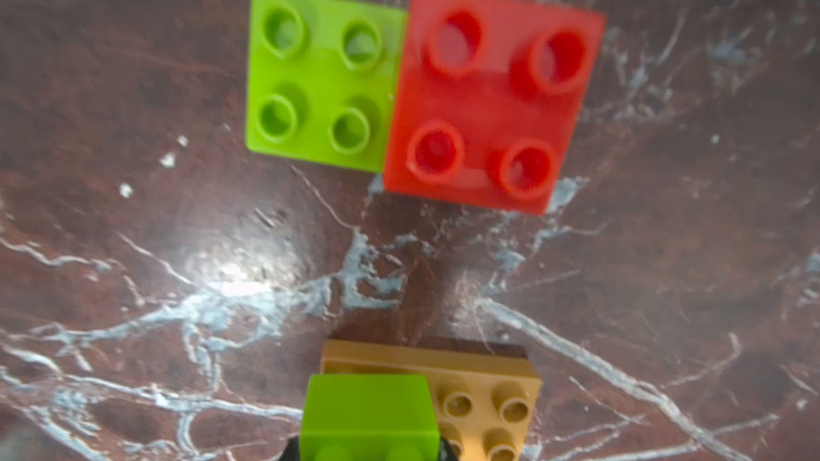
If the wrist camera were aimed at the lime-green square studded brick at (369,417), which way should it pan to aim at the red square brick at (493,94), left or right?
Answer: right
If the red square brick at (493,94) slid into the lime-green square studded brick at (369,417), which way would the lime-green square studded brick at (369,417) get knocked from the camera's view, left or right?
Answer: left
